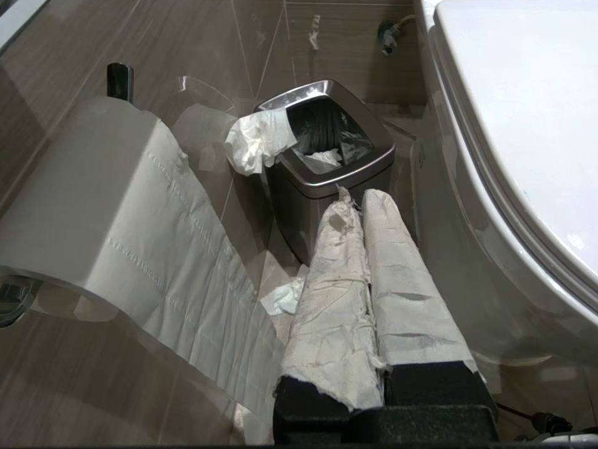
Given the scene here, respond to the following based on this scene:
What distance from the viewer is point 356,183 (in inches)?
23.69

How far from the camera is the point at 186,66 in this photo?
43.8 centimetres

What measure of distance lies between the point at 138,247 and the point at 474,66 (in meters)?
0.431

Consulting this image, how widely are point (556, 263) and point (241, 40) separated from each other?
20.66 inches

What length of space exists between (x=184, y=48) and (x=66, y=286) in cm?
33.3

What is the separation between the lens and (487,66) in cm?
45.9

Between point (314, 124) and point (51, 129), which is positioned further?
point (314, 124)

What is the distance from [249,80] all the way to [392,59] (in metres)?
0.482

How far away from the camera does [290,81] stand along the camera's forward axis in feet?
3.359

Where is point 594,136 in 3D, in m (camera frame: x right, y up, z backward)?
(0.298, 0.089, -0.391)

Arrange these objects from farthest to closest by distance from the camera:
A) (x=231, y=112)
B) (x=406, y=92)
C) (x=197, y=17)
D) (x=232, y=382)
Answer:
(x=406, y=92), (x=231, y=112), (x=197, y=17), (x=232, y=382)

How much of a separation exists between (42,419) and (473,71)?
51.5 cm

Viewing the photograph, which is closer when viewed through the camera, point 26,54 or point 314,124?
point 26,54

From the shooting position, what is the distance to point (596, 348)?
1.159 feet

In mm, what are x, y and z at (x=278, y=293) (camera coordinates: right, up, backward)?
(-40, -137, -804)

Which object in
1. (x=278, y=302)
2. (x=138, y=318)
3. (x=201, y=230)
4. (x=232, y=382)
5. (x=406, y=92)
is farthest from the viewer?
(x=406, y=92)

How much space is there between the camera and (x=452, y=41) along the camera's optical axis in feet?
1.612

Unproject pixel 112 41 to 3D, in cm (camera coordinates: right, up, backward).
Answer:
(-13.7, 13.5, -30.7)

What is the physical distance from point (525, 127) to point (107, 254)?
1.325ft

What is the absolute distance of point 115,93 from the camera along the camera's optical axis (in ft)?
0.714

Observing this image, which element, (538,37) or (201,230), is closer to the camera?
(201,230)

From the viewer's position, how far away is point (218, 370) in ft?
1.036

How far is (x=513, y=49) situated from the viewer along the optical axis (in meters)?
0.471
